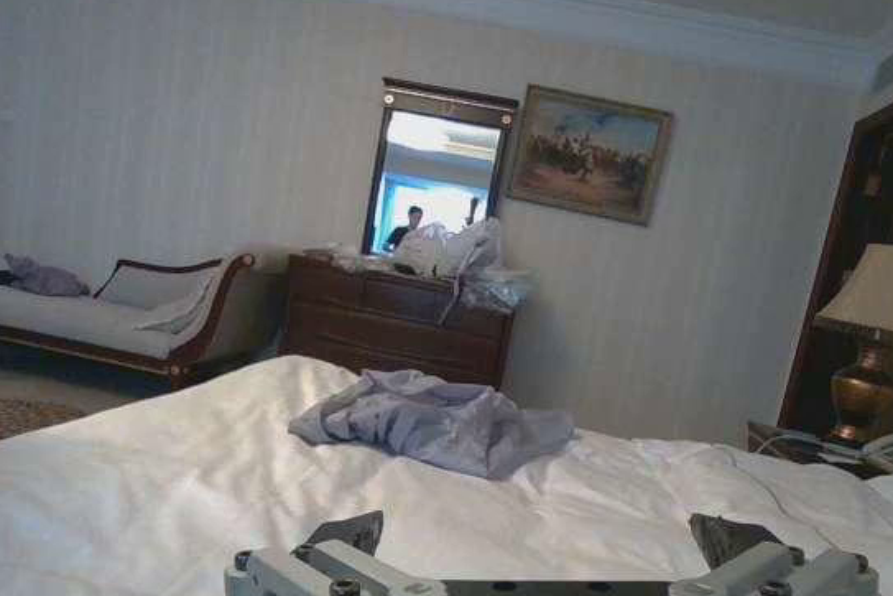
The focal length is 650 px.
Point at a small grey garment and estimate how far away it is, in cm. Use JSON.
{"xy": [464, 428], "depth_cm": 123.9}
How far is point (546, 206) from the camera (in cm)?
359.0
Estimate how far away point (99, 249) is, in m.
3.79
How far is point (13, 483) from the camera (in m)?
0.75
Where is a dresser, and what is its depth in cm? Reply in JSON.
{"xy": [357, 321], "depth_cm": 322.8}
